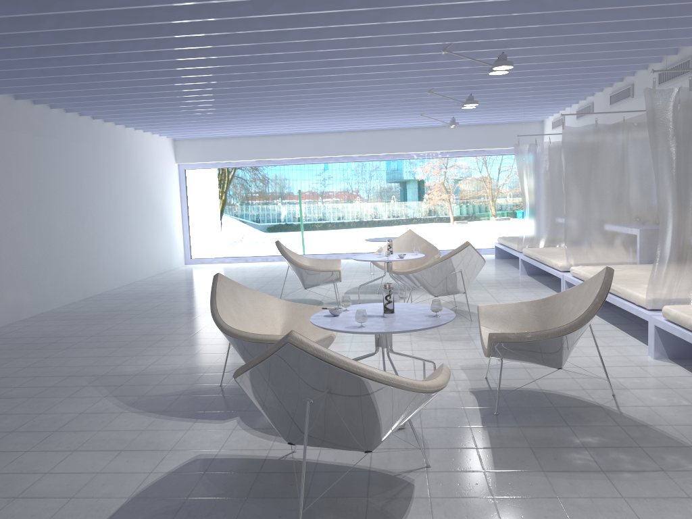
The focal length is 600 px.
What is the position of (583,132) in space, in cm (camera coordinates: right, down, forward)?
(246, -132, 621)

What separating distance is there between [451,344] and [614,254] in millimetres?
2617

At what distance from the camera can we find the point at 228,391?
3.86m

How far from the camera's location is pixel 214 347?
16.6 ft

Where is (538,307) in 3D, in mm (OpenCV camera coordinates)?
(1238, 310, 3845)

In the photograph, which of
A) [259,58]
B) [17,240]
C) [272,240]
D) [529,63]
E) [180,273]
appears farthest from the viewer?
[272,240]

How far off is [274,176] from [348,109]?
4.76 meters

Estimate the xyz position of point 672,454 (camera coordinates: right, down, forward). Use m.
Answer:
(1.47, 0.88, 2.70)

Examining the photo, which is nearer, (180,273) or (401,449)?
(401,449)

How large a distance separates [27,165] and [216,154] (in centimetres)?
491

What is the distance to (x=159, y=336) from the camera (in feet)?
18.3

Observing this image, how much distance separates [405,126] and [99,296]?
235 inches

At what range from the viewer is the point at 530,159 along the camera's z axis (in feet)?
27.6

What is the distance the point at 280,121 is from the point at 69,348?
5512mm

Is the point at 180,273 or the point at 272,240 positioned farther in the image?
the point at 272,240

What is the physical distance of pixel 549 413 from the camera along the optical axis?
326 centimetres

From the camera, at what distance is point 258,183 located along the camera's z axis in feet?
43.9

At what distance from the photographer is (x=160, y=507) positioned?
2.42 metres

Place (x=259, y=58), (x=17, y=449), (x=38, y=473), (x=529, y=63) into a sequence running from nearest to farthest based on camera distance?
1. (x=38, y=473)
2. (x=17, y=449)
3. (x=259, y=58)
4. (x=529, y=63)

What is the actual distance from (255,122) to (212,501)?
314 inches

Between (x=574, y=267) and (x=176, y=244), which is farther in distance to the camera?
(x=176, y=244)

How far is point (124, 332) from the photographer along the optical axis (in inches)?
228

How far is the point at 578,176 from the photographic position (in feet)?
20.5
